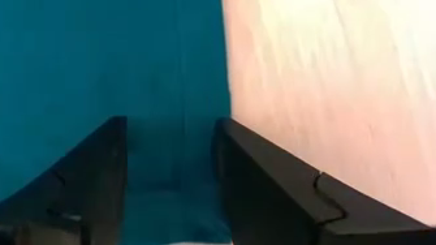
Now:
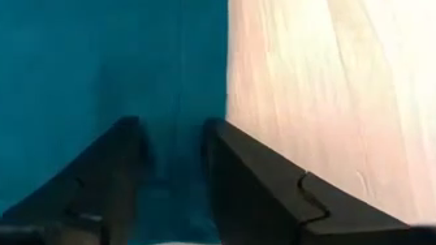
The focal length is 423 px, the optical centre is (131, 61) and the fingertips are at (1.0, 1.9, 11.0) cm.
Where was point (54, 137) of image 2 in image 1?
[50, 143]
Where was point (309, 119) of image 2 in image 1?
[314, 109]
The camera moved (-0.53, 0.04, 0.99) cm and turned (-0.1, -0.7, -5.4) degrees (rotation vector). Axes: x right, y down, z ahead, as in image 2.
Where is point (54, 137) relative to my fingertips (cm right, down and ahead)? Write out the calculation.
In image 1: (50, 143)
Lens distortion: small
Corrected for the turn = (50, 143) rotated by (0.1, 0.7, 5.4) degrees = (48, 134)
Parallax in x = 48 - 54 = -6 px, too small to triangulate
Depth by eye ~ 10.6 cm
Right of the camera = (x - centre x) * depth / focal length = (54 - 131) * 10.6 / 423 = -1.9 cm
Down from the camera = (y - centre y) * depth / focal length = (137 - 61) * 10.6 / 423 = 1.9 cm
Offset = (right, down, depth) - fingertips = (-1.9, 1.9, 10.6) - (1.0, 1.9, 11.0) = (-2.9, 0.0, -0.4) cm
Would the fingertips close on that exact spot? maybe
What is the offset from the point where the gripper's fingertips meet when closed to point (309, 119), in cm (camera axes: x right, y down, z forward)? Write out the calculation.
In image 1: (314, 109)
Lens distortion: small
Corrected for the turn = (314, 109) rotated by (0.1, 0.7, 5.4) degrees = (315, 126)
Parallax in y = 126 - 119 = 7 px, too small to triangulate
Depth by eye ~ 10.1 cm
Right of the camera = (x - centre x) * depth / focal length = (309 - 131) * 10.1 / 423 = 4.3 cm
Down from the camera = (y - centre y) * depth / focal length = (119 - 61) * 10.1 / 423 = 1.4 cm
Offset = (right, down, depth) - fingertips = (4.3, 1.4, 10.1) - (1.0, 1.9, 11.0) = (3.3, -0.5, -0.9) cm
Would the fingertips close on that exact spot? maybe
